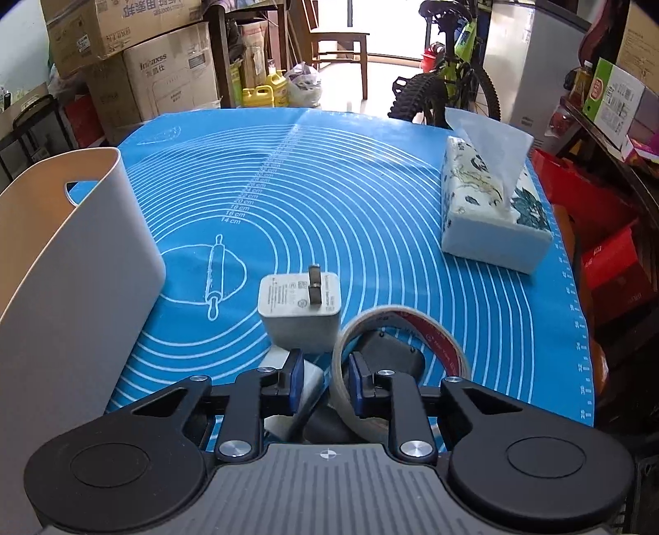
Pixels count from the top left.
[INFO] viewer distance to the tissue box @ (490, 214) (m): 0.21
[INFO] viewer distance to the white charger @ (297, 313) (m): 0.16
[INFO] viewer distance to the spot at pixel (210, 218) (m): 0.29
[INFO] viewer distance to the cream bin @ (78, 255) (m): 0.13
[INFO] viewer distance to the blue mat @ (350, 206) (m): 0.29
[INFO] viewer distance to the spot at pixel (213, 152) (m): 0.37
